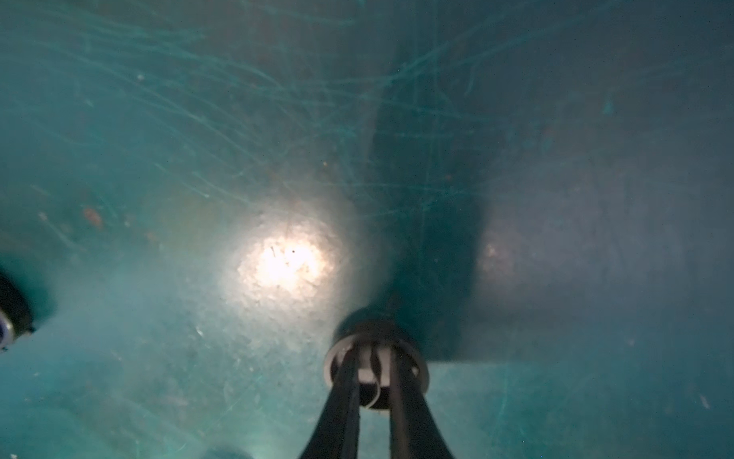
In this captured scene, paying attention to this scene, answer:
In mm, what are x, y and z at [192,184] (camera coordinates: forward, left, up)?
(81, 53, 13)

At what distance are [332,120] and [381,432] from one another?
0.381ft

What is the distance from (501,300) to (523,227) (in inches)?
0.93

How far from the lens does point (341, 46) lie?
0.06m

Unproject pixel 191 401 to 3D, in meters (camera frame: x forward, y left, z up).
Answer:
(0.121, 0.077, -0.070)

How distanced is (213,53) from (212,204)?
0.127ft

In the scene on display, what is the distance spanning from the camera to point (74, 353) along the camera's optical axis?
0.384 ft

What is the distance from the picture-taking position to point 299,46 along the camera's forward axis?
6.3 centimetres

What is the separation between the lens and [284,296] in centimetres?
9.3

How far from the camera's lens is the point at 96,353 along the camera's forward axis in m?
0.12

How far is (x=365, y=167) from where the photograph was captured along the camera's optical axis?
0.07 m

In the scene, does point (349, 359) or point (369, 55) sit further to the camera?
point (349, 359)

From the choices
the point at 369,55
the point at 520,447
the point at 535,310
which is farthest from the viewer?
the point at 520,447

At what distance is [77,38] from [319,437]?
0.371 ft

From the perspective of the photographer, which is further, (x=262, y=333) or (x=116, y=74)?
(x=262, y=333)

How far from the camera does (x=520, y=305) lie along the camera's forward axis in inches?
3.36

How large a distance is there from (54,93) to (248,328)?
8.7 centimetres

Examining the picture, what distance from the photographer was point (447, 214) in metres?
0.08

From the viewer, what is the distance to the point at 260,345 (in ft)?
0.34

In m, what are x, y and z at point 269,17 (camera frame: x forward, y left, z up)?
(0.062, 0.023, 0.047)

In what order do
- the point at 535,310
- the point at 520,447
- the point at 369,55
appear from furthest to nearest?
the point at 520,447 → the point at 535,310 → the point at 369,55

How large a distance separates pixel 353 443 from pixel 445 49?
10.6cm
